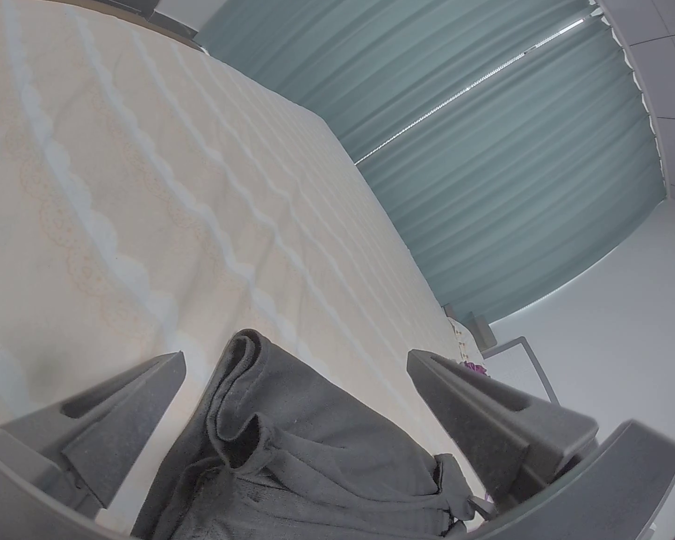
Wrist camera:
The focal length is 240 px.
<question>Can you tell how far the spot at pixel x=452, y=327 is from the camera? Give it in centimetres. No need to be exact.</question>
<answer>154 centimetres</answer>
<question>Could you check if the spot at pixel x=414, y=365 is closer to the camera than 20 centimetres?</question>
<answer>Yes</answer>
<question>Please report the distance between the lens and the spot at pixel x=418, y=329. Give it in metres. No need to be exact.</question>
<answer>0.64 metres</answer>
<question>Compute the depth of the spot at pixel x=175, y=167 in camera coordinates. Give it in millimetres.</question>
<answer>158 millimetres</answer>
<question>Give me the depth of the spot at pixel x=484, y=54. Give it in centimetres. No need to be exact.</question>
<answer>109 centimetres</answer>
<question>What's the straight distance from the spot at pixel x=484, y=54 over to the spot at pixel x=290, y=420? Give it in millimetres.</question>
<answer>2017 millimetres</answer>
